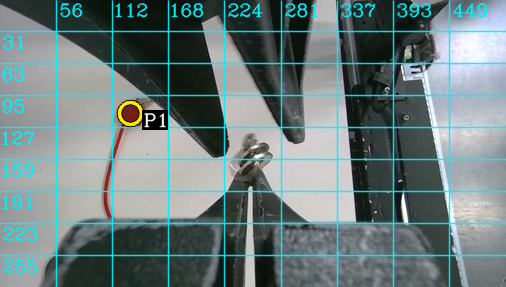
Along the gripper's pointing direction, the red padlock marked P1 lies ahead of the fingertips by 23 centimeters.
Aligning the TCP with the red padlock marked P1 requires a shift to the left.
